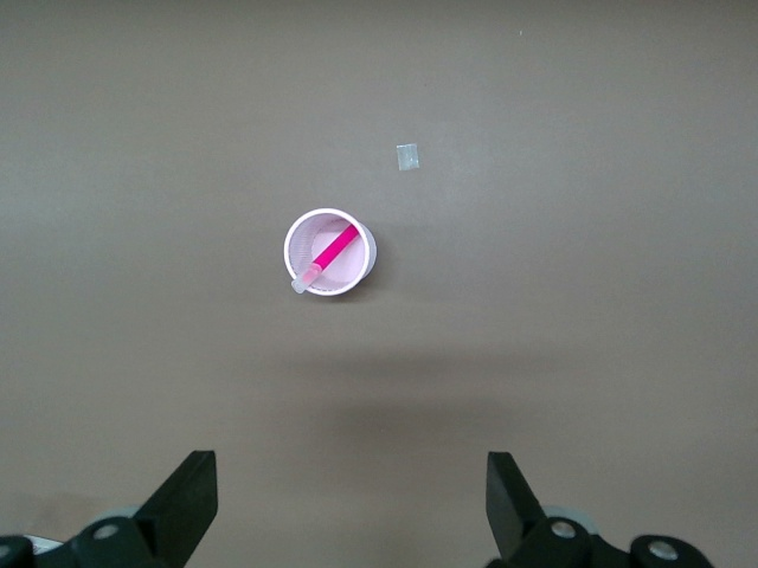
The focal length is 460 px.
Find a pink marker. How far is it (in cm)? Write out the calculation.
Pixel: (306, 278)
Edge pixels: (294, 289), (356, 228)
Span in the image = √((356 - 294)² + (289 - 228)²) = 87 px
Physical span ≈ 9.9 cm
Depth = focal length · physical span / span in the image = 460 · 9.9 / 87 = 52.3 cm
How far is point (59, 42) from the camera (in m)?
0.557
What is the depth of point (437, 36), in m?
0.521
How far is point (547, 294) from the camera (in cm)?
54.4
